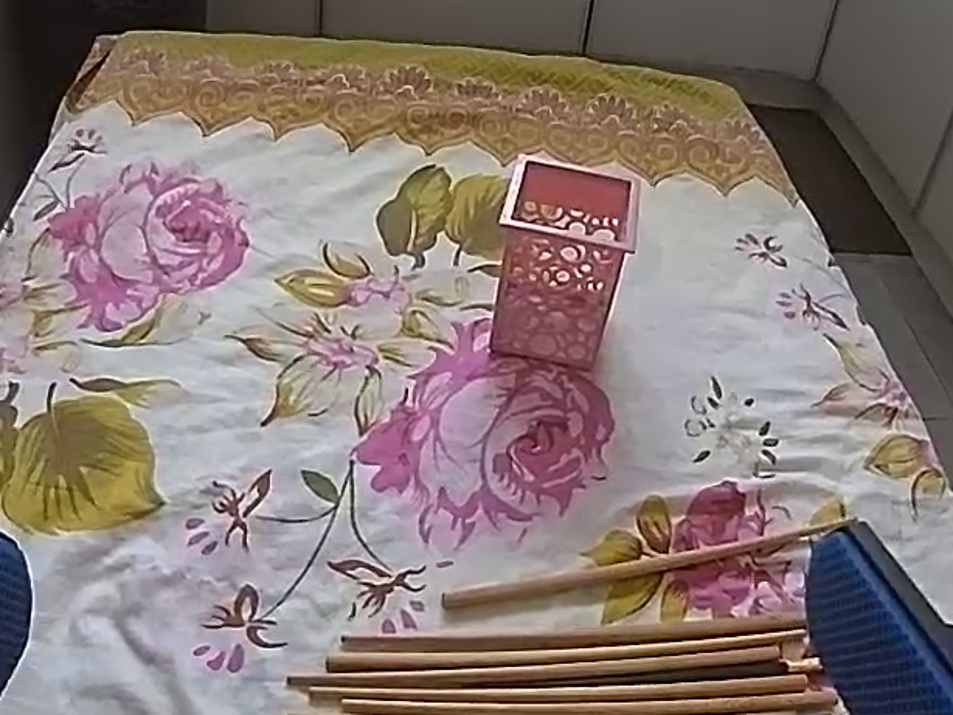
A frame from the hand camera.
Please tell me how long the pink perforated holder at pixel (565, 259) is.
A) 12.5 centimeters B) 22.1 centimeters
A) 12.5 centimeters

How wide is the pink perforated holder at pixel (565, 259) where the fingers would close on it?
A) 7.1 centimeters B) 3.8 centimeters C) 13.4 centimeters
A) 7.1 centimeters

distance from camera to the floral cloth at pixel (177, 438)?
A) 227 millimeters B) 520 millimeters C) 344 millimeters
B) 520 millimeters

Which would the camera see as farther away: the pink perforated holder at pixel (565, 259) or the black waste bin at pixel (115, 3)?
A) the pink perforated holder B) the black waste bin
B) the black waste bin

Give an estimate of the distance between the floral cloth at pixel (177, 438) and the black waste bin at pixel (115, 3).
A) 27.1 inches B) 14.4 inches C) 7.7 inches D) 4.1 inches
A) 27.1 inches

